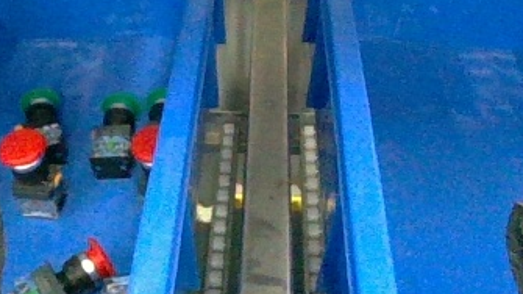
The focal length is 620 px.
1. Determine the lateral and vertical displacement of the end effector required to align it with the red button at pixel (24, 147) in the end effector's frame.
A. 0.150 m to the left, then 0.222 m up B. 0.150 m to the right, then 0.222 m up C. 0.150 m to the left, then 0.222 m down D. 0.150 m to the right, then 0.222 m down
C
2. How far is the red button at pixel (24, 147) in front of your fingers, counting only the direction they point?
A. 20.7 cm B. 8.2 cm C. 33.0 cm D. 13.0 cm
C
